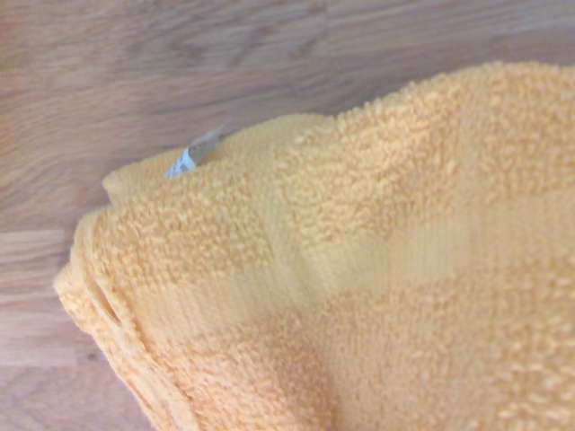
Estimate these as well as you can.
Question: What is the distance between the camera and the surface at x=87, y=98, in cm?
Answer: 19.0cm

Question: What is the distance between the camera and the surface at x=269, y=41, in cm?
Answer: 17.8cm

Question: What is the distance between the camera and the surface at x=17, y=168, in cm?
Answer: 19.7cm

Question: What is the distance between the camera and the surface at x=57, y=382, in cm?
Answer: 20.2cm

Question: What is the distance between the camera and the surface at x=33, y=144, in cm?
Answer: 19.5cm

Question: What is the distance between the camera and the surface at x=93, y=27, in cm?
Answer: 18.7cm

